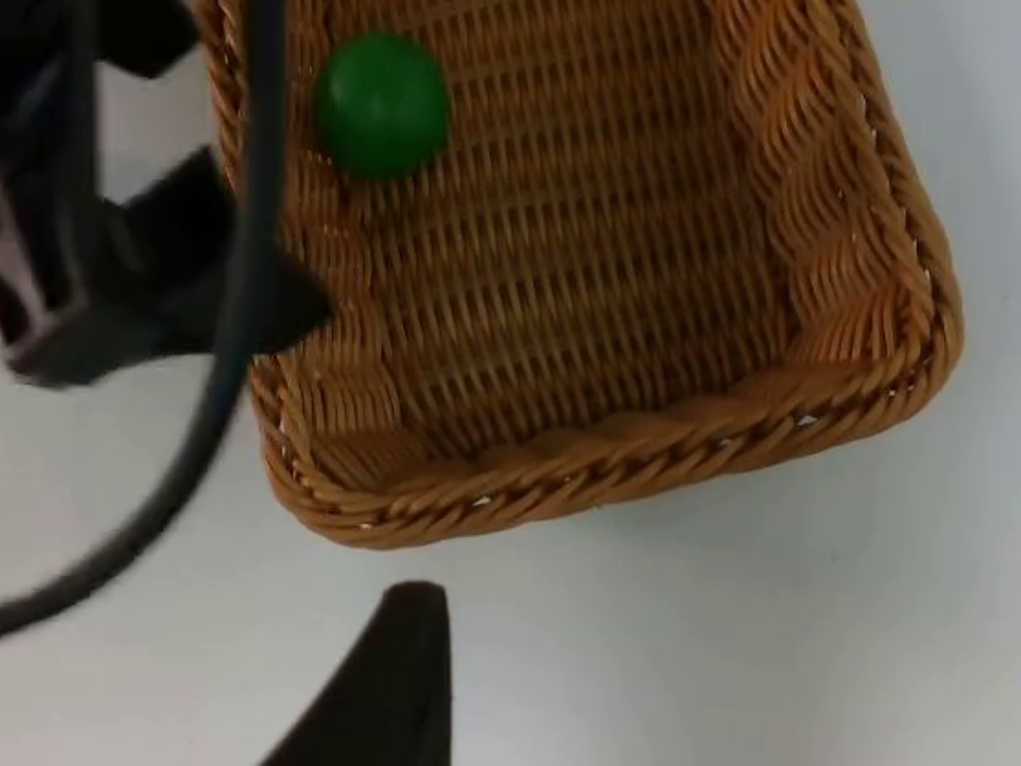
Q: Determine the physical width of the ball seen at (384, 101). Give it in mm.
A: Something like 42 mm.
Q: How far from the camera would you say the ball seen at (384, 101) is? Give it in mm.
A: Roughly 341 mm from the viewpoint.
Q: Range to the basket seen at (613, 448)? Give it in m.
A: It's about 0.292 m away.
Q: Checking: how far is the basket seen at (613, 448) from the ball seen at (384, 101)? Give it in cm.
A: Best guess: 13.1 cm.
